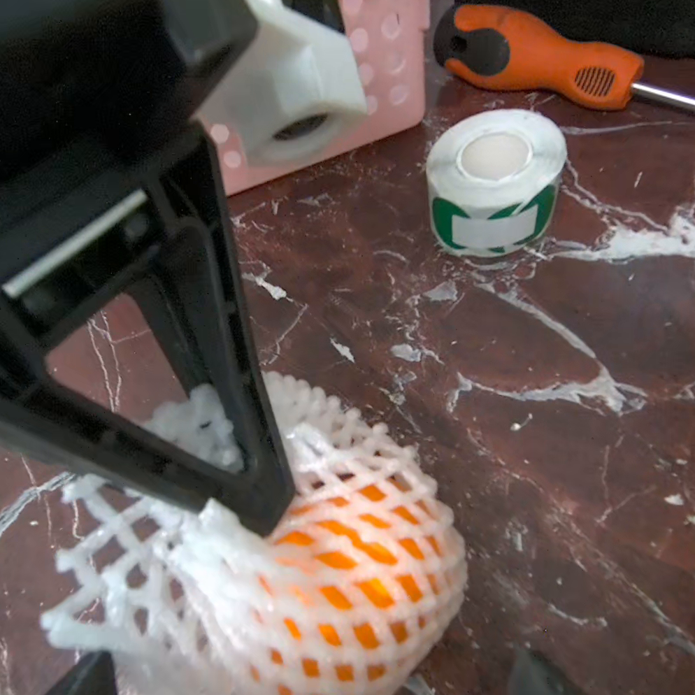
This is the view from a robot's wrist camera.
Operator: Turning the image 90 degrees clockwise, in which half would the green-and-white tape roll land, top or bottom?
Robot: bottom
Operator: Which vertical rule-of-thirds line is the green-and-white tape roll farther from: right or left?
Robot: left
